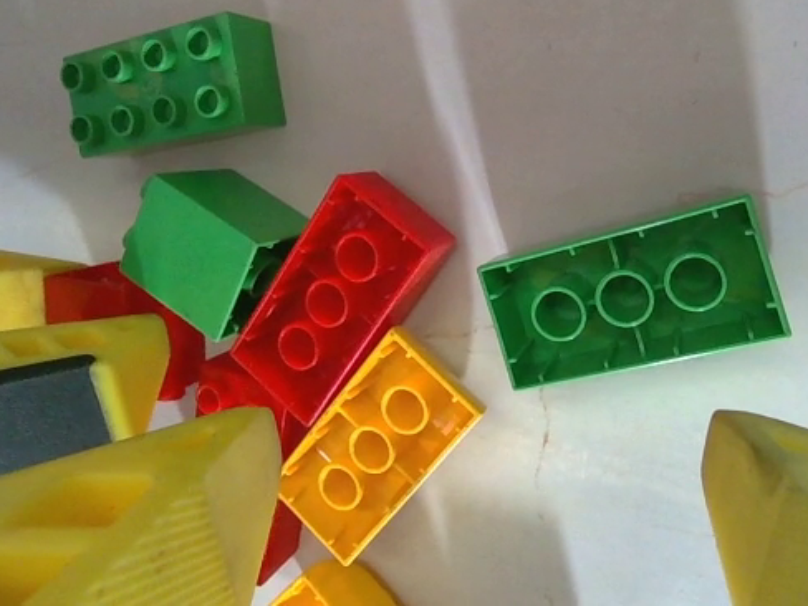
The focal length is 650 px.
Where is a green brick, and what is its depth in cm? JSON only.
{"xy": [676, 287], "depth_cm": 14.5}
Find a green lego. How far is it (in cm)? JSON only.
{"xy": [209, 240], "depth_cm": 17.1}
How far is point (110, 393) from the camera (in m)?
0.153
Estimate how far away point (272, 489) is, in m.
0.093
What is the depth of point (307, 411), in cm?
17.7
